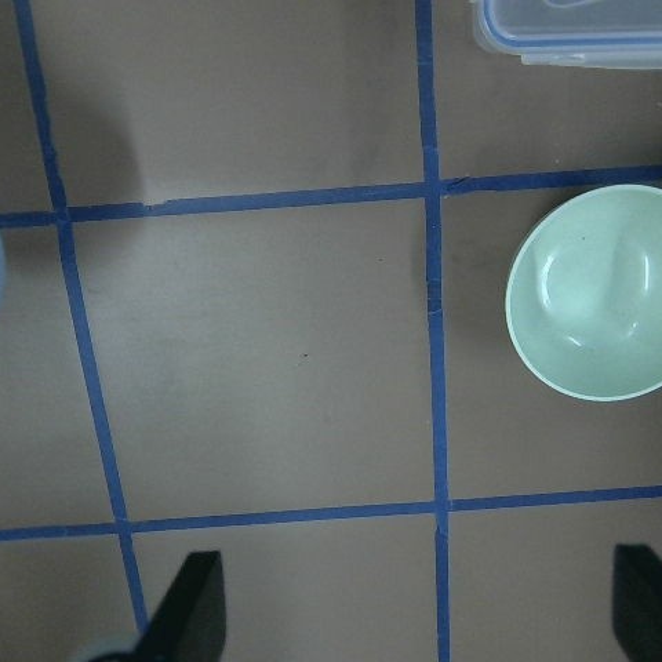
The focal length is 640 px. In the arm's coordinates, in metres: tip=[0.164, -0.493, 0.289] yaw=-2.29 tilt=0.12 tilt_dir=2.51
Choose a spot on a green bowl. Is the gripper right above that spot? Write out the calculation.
Green bowl: pixel (617, 290)
Where the gripper would land: (379, 317)
Offset right in the image ≈ 0.163 m
Offset up in the image ≈ 0.015 m
Image right, in the arm's axes = (cos(yaw), sin(yaw)) = (cos(-2.29), sin(-2.29)) = (-0.659, -0.752)
Image up, in the arm's axes = (-sin(yaw), cos(yaw)) = (0.752, -0.659)
Move = offset right × image right + offset up × image up = 0.163 × (-0.659, -0.752) + 0.015 × (0.752, -0.659) = (-0.096, -0.132) m
New position = tip + move = (0.164, -0.493) + (-0.096, -0.132) = (0.068, -0.625) m
Length of the move = √((-0.096)² + (-0.132)²) = 0.163 m
Lined up (within 0.02 m)? 0.163 ≥ 0.02, so no
